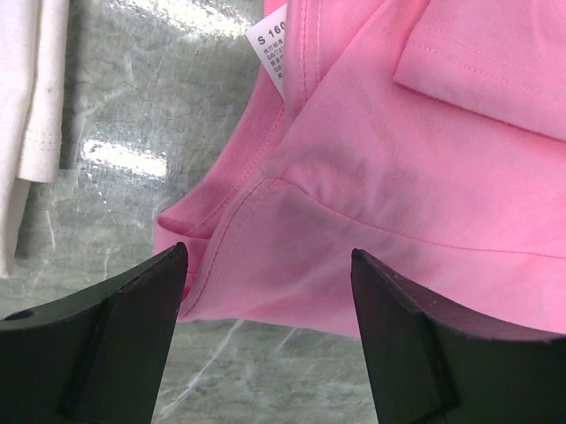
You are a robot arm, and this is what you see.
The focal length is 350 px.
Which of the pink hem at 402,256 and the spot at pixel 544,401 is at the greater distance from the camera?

The pink hem at 402,256.

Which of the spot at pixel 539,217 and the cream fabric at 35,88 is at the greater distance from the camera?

The spot at pixel 539,217.

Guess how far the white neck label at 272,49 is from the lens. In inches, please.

5.4 inches.

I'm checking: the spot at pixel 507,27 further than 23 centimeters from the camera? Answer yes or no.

No.

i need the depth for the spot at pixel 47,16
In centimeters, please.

12.0 centimeters.

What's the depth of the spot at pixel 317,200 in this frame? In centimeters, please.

15.0 centimeters.

